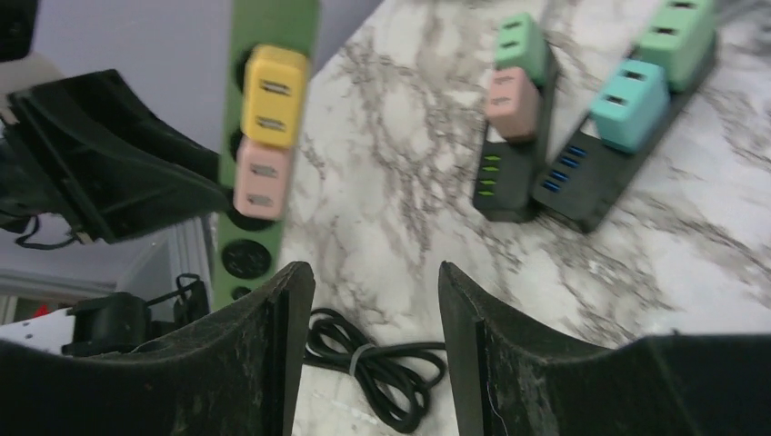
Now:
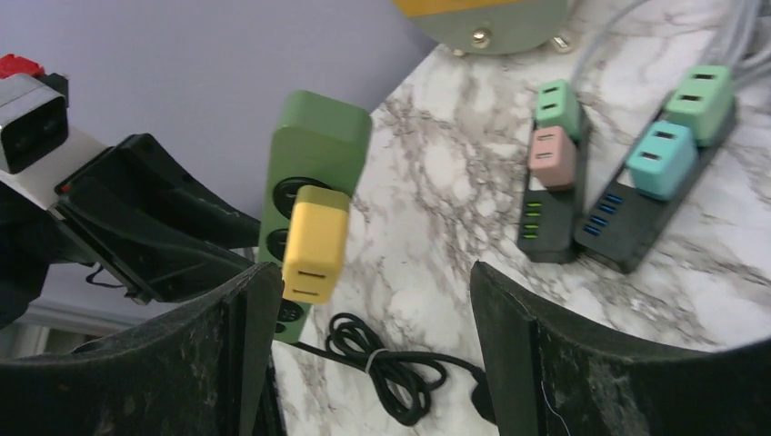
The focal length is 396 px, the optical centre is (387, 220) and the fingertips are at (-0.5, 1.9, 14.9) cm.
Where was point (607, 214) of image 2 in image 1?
[569, 169]
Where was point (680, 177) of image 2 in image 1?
[648, 126]
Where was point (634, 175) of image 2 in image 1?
[598, 124]
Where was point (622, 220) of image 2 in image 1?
[584, 175]
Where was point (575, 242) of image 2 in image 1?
[533, 200]
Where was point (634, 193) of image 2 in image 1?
[598, 144]
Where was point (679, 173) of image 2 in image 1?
[647, 122]
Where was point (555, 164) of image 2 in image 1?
[513, 111]
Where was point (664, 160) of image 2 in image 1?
[630, 105]
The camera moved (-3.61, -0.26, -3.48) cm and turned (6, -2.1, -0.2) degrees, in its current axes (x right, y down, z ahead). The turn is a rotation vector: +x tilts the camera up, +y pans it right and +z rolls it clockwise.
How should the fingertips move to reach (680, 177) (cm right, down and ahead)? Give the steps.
Same point in image 1: (648, 126)
Lens distortion: small
Corrected for the turn = (648, 126) rotated by (-6, 2.1, 0.2) degrees = (664, 168)
Parallax in x = 664 − 680 = -16 px
Pixels from centre = 664 − 387 = 277 px
Depth = (focal length × move right − pixels from centre × move ahead) / parallax = (396 × (-3.61) − 277 × (-3.48)) / (-16) = (-1429.56 − (-963.96)) / (-16) = -465.6 / (-16) = 29.1 cm
Right of the camera ≈ 21.9 cm
Down from the camera ≈ -3.2 cm
From the fingertips = (right, down, depth) − fingertips = (21.9, -3.2, 29.1) − (-0.5, 1.9, 14.9) = (22.4, -5.1, 14.2) cm
Would closing now pinch that exact spot? no
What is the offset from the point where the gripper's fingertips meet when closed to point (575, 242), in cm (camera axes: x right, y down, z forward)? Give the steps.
Same point in image 1: (533, 200)
Lens distortion: small
Corrected for the turn = (533, 200) rotated by (-6, 2.1, 0.2) degrees = (550, 242)
Parallax in x = 550 − 575 = -25 px
Pixels from centre = 550 − 387 = 163 px
Depth = (focal length × move right − pixels from centre × move ahead) / parallax = (396 × (-3.61) − 163 × (-3.48)) / (-25) = (-1429.56 − (-567.24)) / (-25) = -862.32 / (-25) = 34.5 cm
Right of the camera = (x − centre x) × depth / focal length = (575 − 387) × 34.5 / 396 = 16.4 cm
Down from the camera = (y − centre y) × depth / focal length = (242 − 220) × 34.5 / 396 = 1.9 cm
From the fingertips = (right, down, depth) − fingertips = (16.4, 1.9, 34.5) − (-0.5, 1.9, 14.9) = (16.9, 0.0, 19.6) cm
Would closing now pinch that exact spot? no
